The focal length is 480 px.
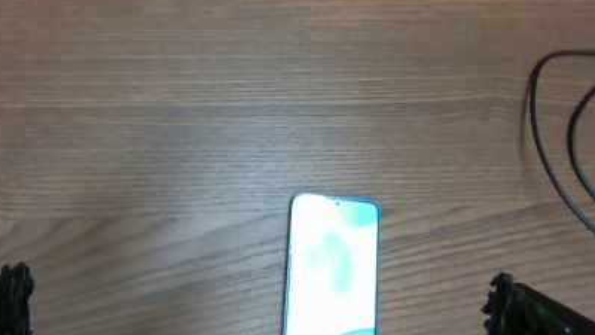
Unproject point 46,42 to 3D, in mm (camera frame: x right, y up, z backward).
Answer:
(-210, 104, -383)

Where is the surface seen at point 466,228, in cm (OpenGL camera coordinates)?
(14.9, -5.4, -44.6)

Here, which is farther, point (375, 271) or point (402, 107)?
point (402, 107)

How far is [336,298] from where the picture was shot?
0.40 m

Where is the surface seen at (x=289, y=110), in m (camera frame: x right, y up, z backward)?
(-0.008, 0.050, -0.425)

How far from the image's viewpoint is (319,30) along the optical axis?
1.460ft

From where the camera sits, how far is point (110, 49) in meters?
0.40

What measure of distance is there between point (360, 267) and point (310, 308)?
54mm

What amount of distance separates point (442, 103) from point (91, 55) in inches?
12.58

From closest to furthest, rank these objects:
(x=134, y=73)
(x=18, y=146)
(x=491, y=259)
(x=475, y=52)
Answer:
(x=18, y=146)
(x=134, y=73)
(x=491, y=259)
(x=475, y=52)

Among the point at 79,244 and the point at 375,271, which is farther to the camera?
the point at 375,271

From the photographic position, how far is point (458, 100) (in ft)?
1.53

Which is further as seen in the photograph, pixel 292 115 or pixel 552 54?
pixel 552 54

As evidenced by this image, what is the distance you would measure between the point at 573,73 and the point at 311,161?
0.30 meters

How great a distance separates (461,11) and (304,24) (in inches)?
6.56

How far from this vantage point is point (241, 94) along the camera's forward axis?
16.41 inches

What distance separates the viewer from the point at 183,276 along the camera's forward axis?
0.38 m

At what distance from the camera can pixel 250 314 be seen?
388 millimetres

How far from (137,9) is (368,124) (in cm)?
22.9

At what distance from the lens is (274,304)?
394 millimetres

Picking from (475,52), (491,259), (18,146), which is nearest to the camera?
(18,146)

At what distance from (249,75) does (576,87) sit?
0.34 m

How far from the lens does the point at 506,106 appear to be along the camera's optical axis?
0.48 m
